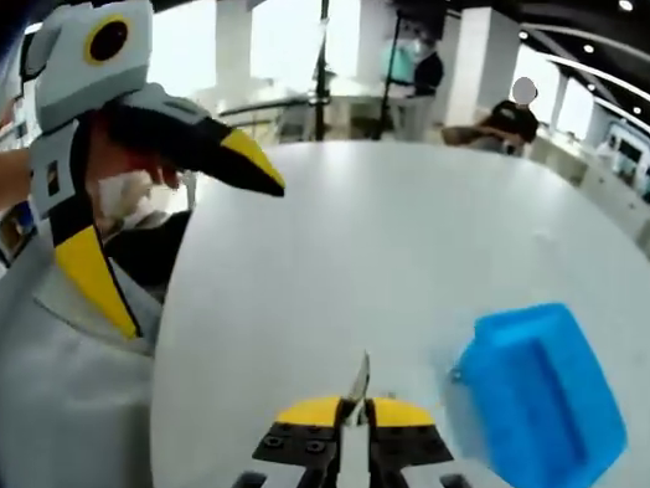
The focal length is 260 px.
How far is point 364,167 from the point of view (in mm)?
534

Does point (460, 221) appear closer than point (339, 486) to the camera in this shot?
No

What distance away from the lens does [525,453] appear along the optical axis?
9.1cm

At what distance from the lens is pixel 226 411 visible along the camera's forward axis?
0.17 m

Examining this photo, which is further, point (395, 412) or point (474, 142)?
point (474, 142)

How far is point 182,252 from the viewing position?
32.2cm

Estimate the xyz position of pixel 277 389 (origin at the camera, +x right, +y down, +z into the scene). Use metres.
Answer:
(-0.041, 0.116, 0.187)

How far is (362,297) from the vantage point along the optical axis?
26.3 centimetres

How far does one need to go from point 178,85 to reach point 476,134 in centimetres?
352.4

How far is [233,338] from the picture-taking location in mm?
225

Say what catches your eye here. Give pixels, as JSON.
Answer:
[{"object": "tweezers", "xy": [359, 383]}]

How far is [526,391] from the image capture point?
0.529 ft

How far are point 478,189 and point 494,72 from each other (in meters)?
3.59

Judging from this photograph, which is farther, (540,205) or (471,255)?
(540,205)

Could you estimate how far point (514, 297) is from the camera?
0.26 meters

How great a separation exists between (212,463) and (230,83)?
360.5 centimetres

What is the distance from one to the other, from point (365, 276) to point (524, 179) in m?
0.64

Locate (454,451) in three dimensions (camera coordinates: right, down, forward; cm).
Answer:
(9.5, 15.7, 13.6)
